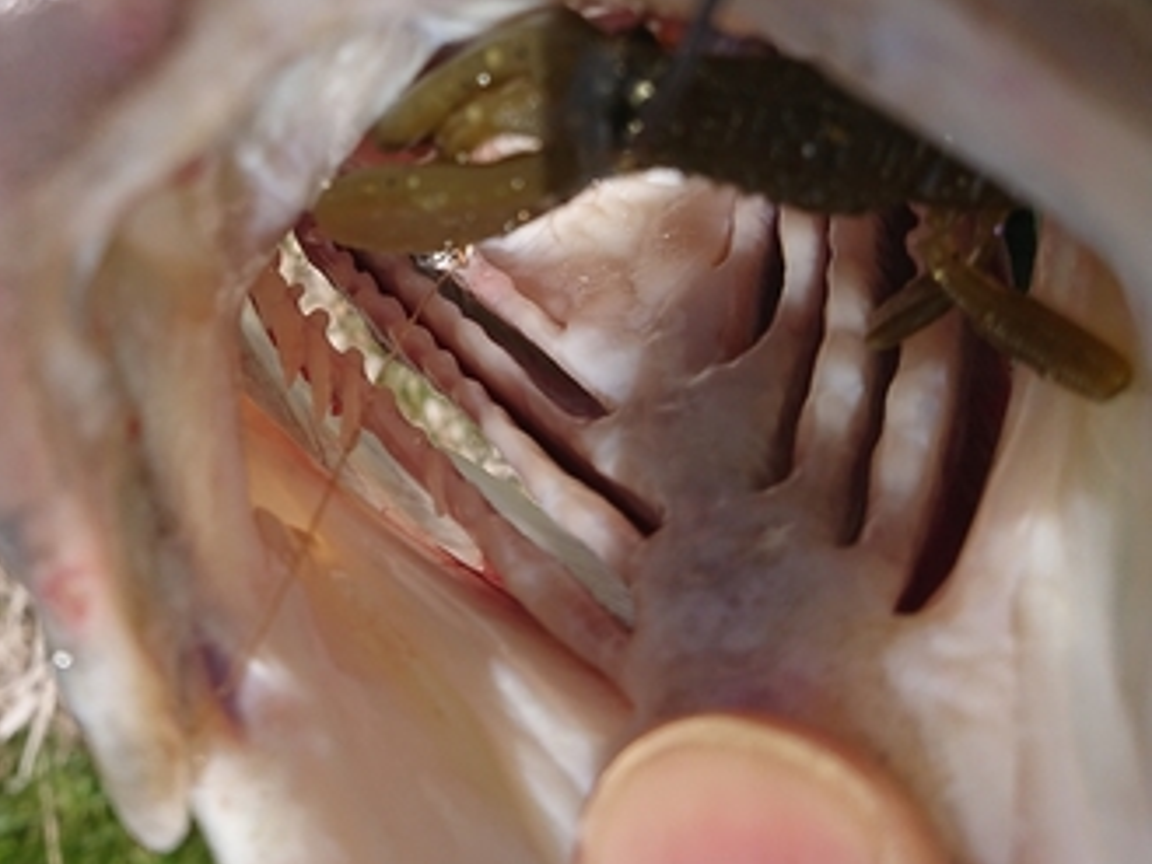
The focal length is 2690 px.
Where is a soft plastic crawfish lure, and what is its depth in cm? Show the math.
Location: (709, 141)
Opposite edges: (400, 99), (1129, 365)
Apparent size = √((1129 - 400)² + (365 - 99)²) = 776 px
True size ≈ 7.0 cm
Depth = focal length × true size / apparent size = 2690 × 7.0 / 776 = 24.3 cm
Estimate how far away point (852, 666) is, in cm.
27.8
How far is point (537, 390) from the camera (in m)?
0.336
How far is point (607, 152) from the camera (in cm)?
24.2
